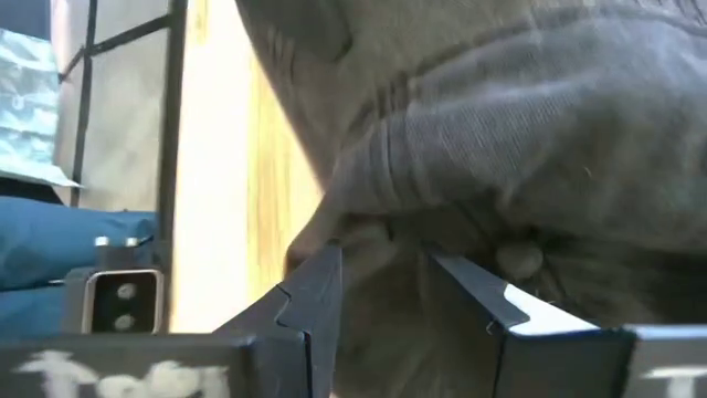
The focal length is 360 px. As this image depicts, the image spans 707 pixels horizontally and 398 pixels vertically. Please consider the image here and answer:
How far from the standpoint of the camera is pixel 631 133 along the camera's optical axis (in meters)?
0.10

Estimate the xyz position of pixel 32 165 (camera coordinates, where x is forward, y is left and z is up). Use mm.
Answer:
(1802, 1615, 174)

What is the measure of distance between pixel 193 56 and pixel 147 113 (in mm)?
1597

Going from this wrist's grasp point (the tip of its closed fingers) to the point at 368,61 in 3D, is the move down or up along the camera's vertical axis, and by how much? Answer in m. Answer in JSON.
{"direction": "up", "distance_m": 0.069}

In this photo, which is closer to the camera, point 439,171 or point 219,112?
point 439,171

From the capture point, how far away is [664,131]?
0.10m

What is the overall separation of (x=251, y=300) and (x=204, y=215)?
68 mm

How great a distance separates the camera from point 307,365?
62 mm

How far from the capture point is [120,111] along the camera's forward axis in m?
1.72

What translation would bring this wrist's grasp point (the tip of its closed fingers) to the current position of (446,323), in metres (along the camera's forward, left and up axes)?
(-0.027, -0.011, -0.010)

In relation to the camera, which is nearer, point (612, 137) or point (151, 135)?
point (612, 137)

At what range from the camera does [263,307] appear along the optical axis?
0.07 metres

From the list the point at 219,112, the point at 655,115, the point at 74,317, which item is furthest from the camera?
the point at 219,112

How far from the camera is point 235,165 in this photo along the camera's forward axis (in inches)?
9.30

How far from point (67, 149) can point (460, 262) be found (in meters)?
2.37

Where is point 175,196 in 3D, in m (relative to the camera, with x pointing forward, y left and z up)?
(0.255, 0.126, 0.002)

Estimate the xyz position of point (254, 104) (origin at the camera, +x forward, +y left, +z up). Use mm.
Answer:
(237, 64, 63)

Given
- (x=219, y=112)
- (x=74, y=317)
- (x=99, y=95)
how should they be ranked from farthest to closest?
(x=99, y=95)
(x=219, y=112)
(x=74, y=317)

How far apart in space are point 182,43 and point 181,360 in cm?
30.1

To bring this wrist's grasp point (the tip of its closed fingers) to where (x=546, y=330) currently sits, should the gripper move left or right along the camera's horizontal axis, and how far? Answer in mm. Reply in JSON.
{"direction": "right", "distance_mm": 21}

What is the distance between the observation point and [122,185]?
1628 millimetres

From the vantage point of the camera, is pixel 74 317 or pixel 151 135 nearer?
pixel 74 317

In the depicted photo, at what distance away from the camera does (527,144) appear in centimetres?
10.2

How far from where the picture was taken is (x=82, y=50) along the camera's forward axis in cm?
197.1

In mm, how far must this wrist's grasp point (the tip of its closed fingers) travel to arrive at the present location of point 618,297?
83

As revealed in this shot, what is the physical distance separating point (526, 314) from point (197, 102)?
0.853 feet

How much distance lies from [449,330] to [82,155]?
7.350 feet
